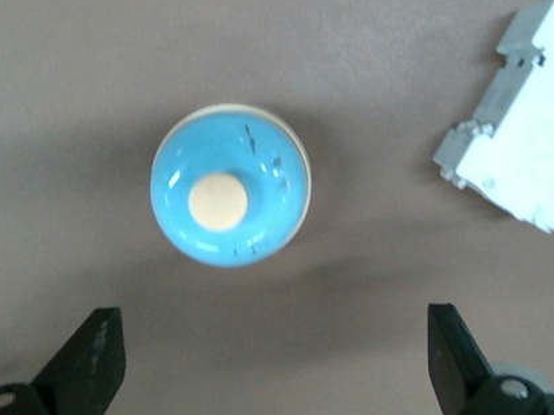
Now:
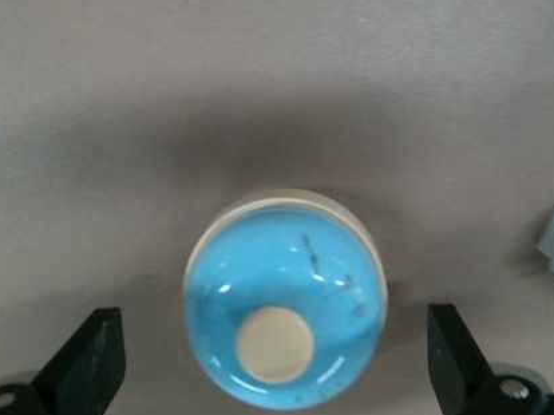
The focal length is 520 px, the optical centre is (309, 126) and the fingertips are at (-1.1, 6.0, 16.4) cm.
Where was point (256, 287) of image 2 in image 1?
[206, 160]
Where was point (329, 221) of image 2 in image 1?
[267, 121]
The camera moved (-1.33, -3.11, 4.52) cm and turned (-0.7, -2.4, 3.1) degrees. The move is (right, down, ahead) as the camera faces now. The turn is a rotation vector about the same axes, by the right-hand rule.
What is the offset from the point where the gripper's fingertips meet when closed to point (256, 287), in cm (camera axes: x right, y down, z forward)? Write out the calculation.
Match in image 1: (206, 160)
Lens distortion: small
With the camera's turn undone = (206, 160) rotated by (0.7, 2.4, -3.1) degrees = (230, 158)
Shift in y = 158 − 287 = -129 px
Pixels from centre = 158 − 126 = 32 px
Depth = (focal length × move down − pixels from centre × move ahead) ÷ shift = (520 × (-3.11) − 32 × 4.52) ÷ (-129) = (-1617.2 − 144.64) ÷ (-129) = -1761.84 ÷ (-129) = 13.7 cm
Right of the camera = (x − centre x) × depth ÷ focal length = (256 − 309) × 13.7 ÷ 520 = -1.4 cm
Down from the camera = (y − centre y) × depth ÷ focal length = (287 − 126) × 13.7 ÷ 520 = 4.2 cm
From the fingertips = (right, down, depth) − fingertips = (-1.4, 4.2, 13.7) − (-1.1, 6.0, 16.4) = (-0.3, -1.8, -2.7) cm
Is that point where the fingertips would close? no
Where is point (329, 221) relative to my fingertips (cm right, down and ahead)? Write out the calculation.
Match in image 1: (267, 121)
Lens distortion: small
With the camera's turn undone = (267, 121) rotated by (0.7, 2.4, -3.1) degrees = (288, 116)
Shift in y = 116 − 221 = -105 px
Pixels from centre = 116 − 126 = -10 px
Depth = (focal length × move down − pixels from centre × move ahead) ÷ shift = (520 × (-3.11) − (-10) × 4.52) ÷ (-105) = (-1617.2 − (-45.2)) ÷ (-105) = -1572 ÷ (-105) = 15.0 cm
Right of the camera = (x − centre x) × depth ÷ focal length = (329 − 309) × 15.0 ÷ 520 = 0.6 cm
Down from the camera = (y − centre y) × depth ÷ focal length = (221 − 126) × 15.0 ÷ 520 = 2.7 cm
From the fingertips = (right, down, depth) − fingertips = (0.6, 2.7, 15.0) − (-1.1, 6.0, 16.4) = (1.7, -3.3, -1.4) cm
Is that point where the fingertips would close? no
